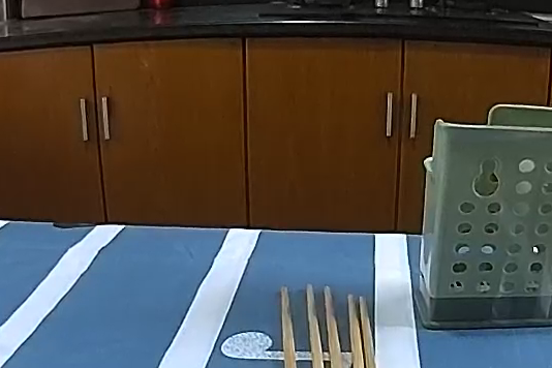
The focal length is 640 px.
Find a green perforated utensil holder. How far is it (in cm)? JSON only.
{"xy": [524, 188], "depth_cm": 39.2}
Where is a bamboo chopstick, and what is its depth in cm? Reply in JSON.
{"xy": [288, 351], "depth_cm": 39.8}
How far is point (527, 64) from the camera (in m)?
1.49
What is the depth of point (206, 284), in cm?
48.6
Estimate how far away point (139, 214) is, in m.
1.63
